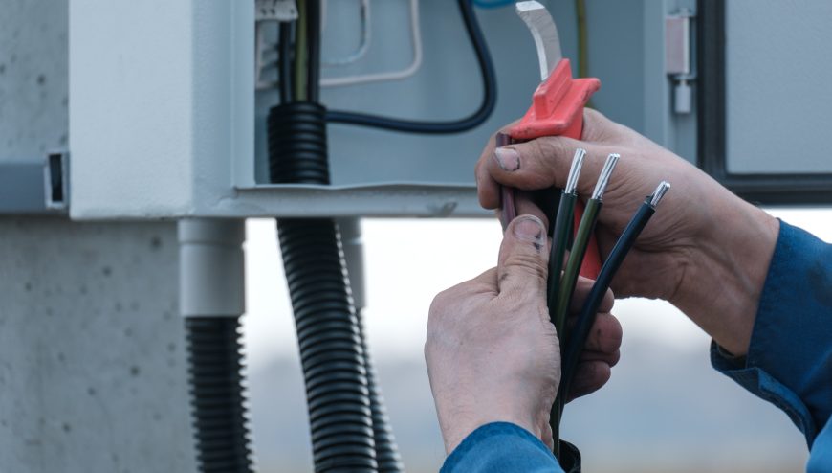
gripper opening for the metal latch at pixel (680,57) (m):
0.017
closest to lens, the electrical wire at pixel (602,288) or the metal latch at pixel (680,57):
electrical wire
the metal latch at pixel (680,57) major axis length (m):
0.068
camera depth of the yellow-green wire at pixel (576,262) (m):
0.804
